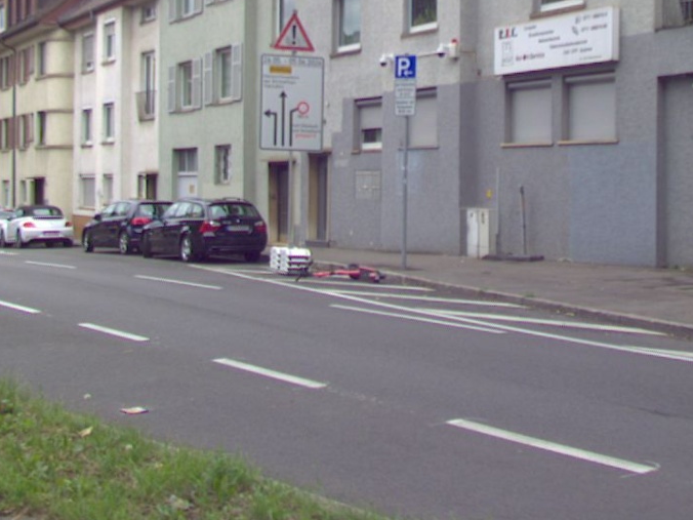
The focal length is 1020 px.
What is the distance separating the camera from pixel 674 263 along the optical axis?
1664 centimetres

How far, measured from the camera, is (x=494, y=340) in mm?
10676

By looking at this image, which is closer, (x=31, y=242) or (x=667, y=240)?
(x=667, y=240)

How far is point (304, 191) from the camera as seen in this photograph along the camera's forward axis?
26.9 metres

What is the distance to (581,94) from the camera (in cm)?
1822

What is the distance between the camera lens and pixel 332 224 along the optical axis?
25614mm

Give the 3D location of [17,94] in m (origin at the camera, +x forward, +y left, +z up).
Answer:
(48.06, 15.29, 7.51)

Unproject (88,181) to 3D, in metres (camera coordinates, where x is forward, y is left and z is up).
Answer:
(42.27, 10.53, 3.20)

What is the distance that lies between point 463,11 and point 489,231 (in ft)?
14.3

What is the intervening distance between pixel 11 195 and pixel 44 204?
5.52 m

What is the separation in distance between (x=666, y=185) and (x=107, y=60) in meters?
28.1

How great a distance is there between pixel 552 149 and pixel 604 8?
2.71m

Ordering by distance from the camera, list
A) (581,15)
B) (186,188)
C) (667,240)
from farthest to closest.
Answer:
1. (186,188)
2. (581,15)
3. (667,240)

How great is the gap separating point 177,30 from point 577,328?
25223mm

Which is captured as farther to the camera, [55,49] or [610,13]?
[55,49]

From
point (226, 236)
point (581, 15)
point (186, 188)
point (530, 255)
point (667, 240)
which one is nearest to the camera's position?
point (667, 240)

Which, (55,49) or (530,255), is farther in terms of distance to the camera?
(55,49)

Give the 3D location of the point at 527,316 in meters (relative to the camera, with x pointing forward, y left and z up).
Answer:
(12.93, -2.29, -0.68)

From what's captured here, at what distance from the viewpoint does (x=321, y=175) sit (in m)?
26.5

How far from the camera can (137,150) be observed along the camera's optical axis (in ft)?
123

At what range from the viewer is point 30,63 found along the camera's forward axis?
46.6 meters

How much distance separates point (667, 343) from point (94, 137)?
3304 cm

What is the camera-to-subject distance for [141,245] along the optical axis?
83.8 ft
